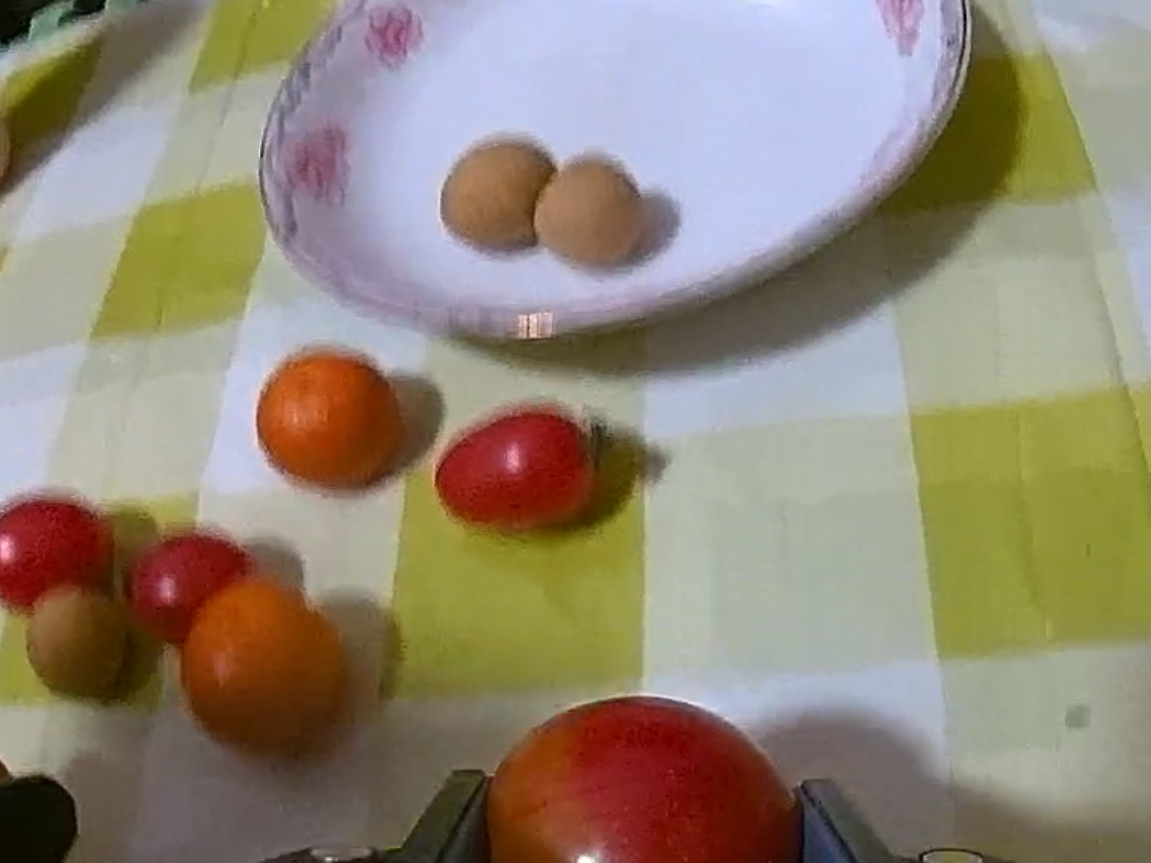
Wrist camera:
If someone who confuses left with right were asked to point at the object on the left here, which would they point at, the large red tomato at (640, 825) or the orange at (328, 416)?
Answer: the large red tomato
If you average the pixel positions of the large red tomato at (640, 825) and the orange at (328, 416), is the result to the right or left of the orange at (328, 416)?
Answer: right
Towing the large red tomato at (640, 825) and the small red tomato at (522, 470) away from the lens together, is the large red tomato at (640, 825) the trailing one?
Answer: yes
